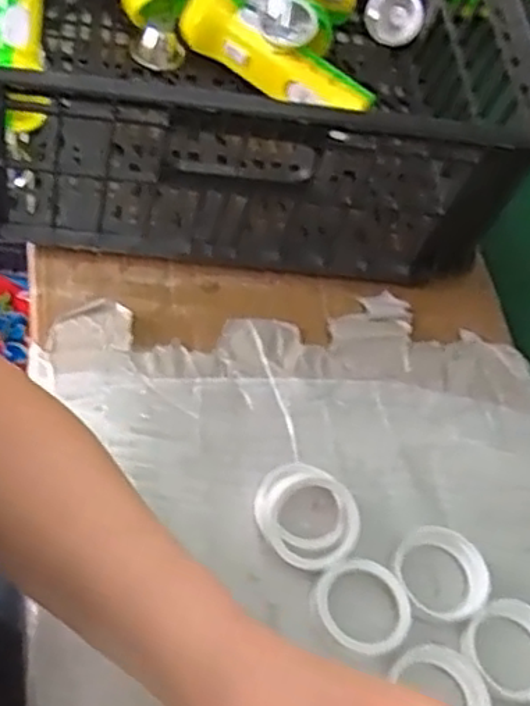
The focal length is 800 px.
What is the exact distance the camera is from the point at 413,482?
1.641 ft

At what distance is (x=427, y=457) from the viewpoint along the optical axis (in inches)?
20.24

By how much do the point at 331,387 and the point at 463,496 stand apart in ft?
0.345

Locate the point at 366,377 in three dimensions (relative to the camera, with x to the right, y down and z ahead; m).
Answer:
(0.064, 0.019, 0.544)

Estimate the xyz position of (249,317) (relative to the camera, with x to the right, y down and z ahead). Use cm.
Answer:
(-1.3, -2.1, 54.1)

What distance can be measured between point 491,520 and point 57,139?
1.240 feet

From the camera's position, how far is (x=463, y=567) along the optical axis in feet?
1.537

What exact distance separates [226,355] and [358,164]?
20.1cm

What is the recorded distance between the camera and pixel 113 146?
0.583m

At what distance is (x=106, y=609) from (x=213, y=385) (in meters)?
0.227

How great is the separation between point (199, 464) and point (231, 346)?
0.292ft

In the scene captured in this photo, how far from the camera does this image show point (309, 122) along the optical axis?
0.467m

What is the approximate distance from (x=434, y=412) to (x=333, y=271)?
121 mm

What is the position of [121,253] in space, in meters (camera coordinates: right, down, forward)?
(-0.098, -0.065, 0.534)

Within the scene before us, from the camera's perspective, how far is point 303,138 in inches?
18.78

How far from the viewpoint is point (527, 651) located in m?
0.463

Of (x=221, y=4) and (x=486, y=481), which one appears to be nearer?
(x=486, y=481)

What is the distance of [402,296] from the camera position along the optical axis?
0.586 meters

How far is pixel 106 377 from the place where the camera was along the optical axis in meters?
0.480
